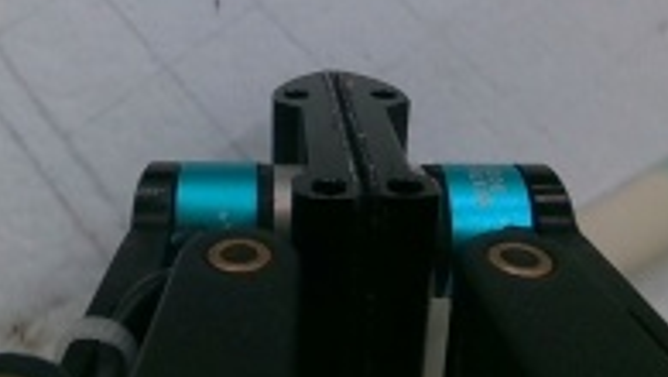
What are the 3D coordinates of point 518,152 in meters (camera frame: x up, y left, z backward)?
(0.006, -0.029, -0.120)

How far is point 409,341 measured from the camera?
80 millimetres

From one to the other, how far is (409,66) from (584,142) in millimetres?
30

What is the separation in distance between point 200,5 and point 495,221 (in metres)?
0.07

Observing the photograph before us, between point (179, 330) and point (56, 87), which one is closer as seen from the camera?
point (179, 330)

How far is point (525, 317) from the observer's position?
0.210 ft

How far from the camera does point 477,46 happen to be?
12.6 cm

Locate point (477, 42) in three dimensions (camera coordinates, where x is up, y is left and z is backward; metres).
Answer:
(0.025, -0.024, -0.127)

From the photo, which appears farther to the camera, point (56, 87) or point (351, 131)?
point (56, 87)

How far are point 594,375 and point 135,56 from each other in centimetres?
8.9

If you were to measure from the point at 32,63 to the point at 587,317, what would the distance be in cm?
9.4

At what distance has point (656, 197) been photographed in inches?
4.70

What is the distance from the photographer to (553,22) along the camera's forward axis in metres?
0.13

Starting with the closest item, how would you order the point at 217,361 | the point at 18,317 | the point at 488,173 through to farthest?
the point at 217,361, the point at 488,173, the point at 18,317

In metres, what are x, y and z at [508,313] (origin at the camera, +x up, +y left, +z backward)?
(-0.010, -0.014, -0.065)

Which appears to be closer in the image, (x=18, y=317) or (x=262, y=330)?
(x=262, y=330)

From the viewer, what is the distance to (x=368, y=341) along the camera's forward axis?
80 mm

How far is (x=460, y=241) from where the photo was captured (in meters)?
0.08

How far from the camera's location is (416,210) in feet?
0.25

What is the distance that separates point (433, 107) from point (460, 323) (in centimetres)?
5.6

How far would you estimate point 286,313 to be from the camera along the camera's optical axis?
6.2 cm

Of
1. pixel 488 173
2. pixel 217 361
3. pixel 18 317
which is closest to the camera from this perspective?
pixel 217 361

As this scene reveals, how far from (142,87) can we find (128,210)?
0.02 m
